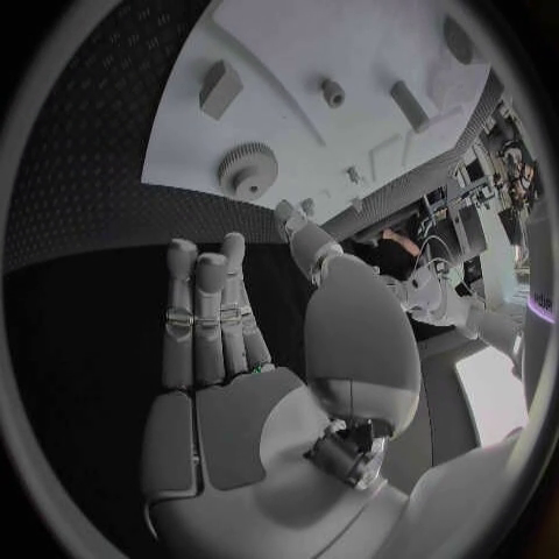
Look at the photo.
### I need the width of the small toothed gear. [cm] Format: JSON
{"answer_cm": 5.4}

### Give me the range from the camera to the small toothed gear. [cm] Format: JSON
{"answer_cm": 12.6}

